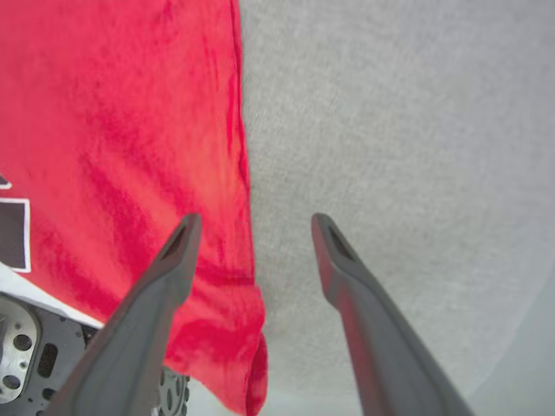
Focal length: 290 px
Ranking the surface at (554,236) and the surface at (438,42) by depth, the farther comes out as the surface at (554,236).
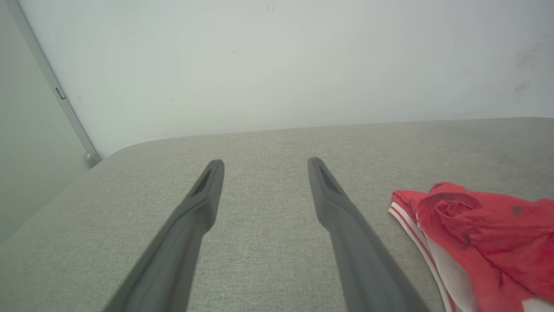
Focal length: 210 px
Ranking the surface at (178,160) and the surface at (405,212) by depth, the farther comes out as the surface at (178,160).
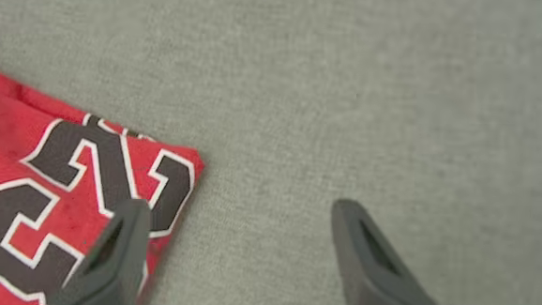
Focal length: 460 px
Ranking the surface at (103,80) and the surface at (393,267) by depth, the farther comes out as the surface at (103,80).
